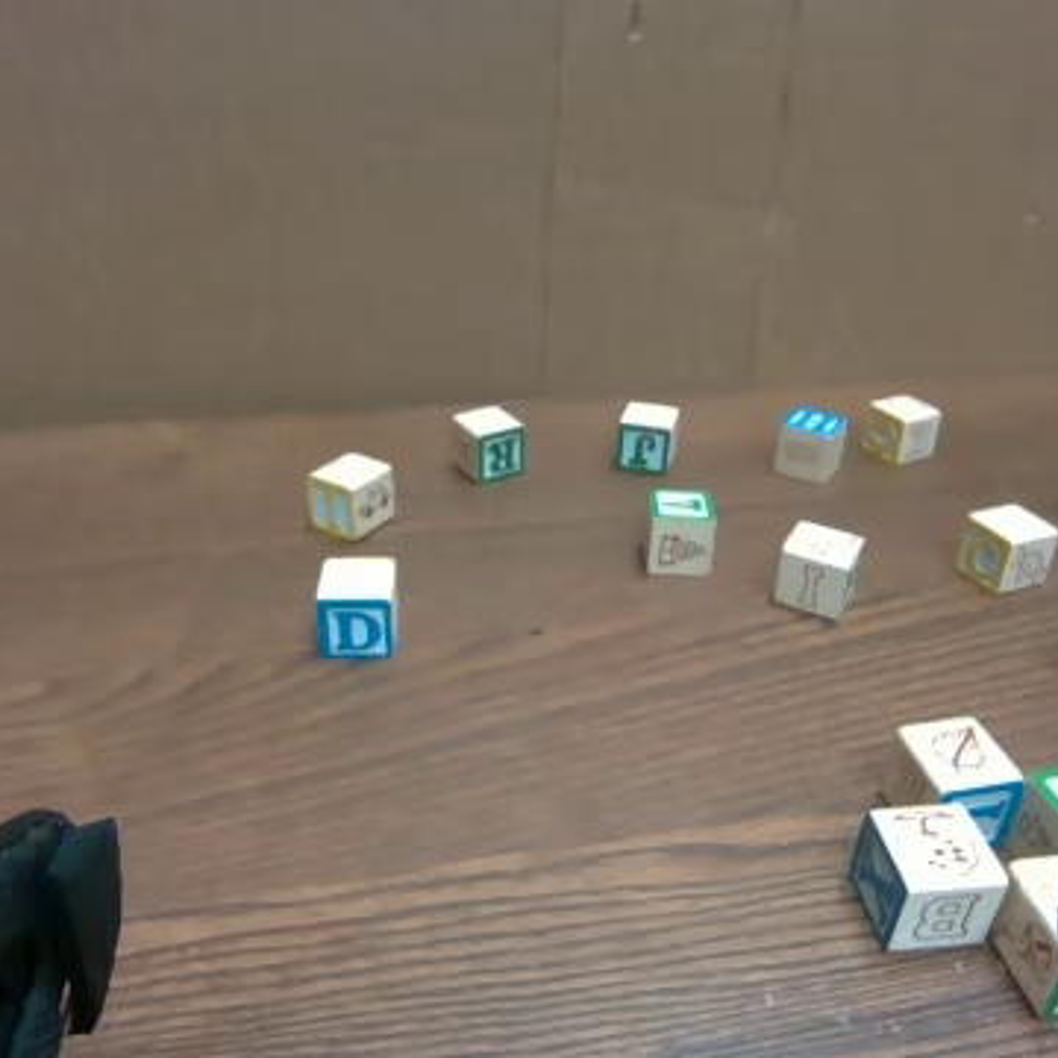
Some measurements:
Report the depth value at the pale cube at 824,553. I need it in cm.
41.8
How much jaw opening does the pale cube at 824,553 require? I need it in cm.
3.4
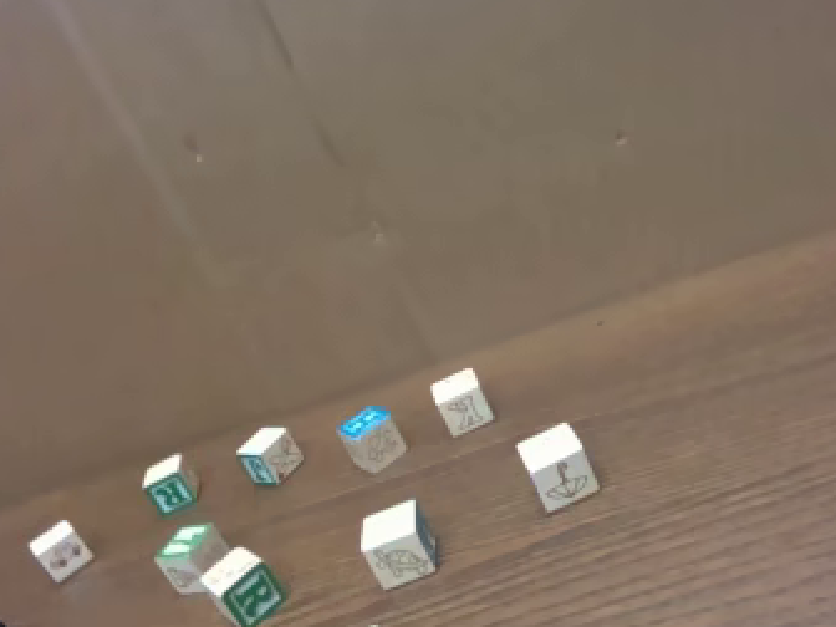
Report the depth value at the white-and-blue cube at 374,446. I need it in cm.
52.9
